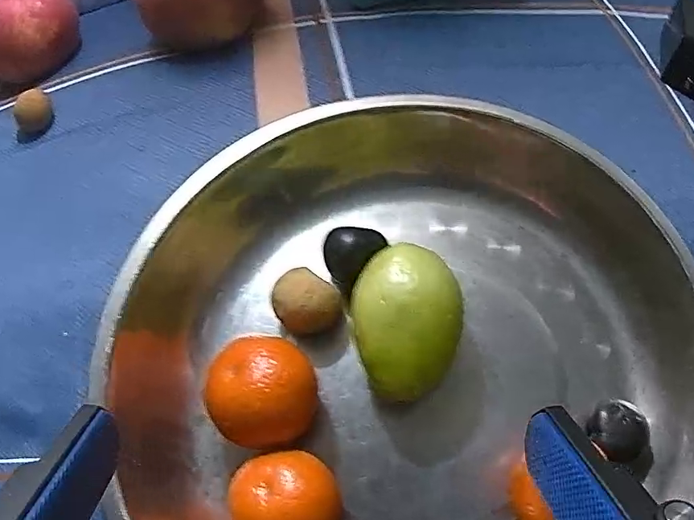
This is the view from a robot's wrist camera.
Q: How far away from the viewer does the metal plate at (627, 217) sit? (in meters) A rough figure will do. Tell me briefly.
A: Measured from the camera, the metal plate at (627, 217) is 0.17 meters away.
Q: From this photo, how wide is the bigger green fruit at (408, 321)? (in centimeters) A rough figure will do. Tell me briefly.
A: The estimated width of the bigger green fruit at (408, 321) is 4 centimeters.
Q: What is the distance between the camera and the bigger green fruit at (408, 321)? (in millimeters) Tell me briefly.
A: In this image, the depth of the bigger green fruit at (408, 321) is roughly 152 millimeters.
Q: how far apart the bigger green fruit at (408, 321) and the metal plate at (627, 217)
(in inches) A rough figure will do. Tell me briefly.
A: From the bigger green fruit at (408, 321) to the metal plate at (627, 217) it is 4 inches.
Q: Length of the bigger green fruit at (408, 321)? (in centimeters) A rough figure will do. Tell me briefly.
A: The overall length of the bigger green fruit at (408, 321) works out to 5 centimeters.
